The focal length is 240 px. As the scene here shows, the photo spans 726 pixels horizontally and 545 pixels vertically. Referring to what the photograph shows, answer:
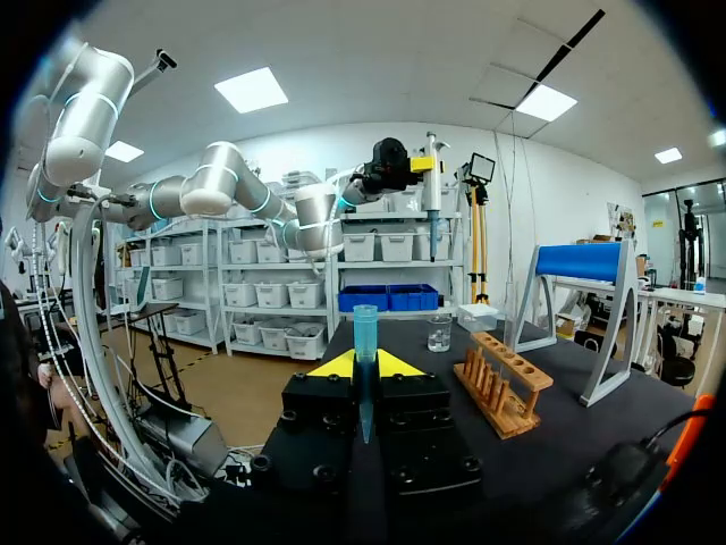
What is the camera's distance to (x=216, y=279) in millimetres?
2504

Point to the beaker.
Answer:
(440,332)

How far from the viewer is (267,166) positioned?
8.436ft

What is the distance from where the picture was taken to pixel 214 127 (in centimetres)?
212.8

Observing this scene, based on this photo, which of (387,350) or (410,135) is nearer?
(387,350)

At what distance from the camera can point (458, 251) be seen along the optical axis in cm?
231.0

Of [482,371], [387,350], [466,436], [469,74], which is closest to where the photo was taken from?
[466,436]

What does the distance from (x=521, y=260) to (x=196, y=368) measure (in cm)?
377.5

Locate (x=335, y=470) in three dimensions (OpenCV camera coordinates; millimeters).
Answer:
(-9, 59, 50)

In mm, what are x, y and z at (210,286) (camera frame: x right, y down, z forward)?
(-1955, 262, 2507)

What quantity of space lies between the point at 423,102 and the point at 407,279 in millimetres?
1959

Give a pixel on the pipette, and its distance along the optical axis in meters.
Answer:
[431,170], 0.371 meters

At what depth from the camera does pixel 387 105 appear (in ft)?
7.077

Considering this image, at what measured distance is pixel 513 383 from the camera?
36.1 centimetres

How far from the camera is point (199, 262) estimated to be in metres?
2.138

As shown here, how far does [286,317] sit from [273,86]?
2.336 meters

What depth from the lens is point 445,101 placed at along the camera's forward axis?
2015 millimetres

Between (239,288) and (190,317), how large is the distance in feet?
3.251

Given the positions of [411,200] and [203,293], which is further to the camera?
[203,293]
